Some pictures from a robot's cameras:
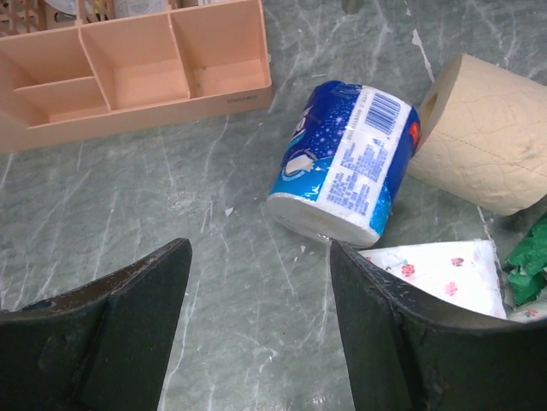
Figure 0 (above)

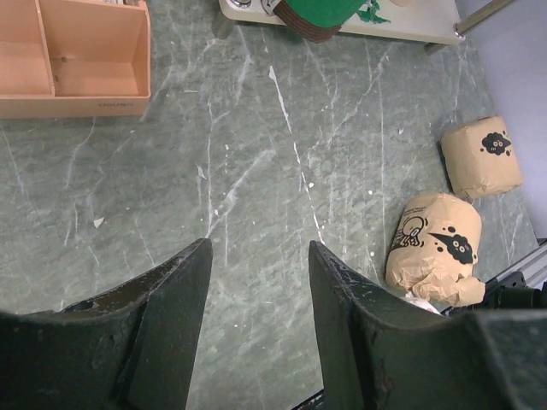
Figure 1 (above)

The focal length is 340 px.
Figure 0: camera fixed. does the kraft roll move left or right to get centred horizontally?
left
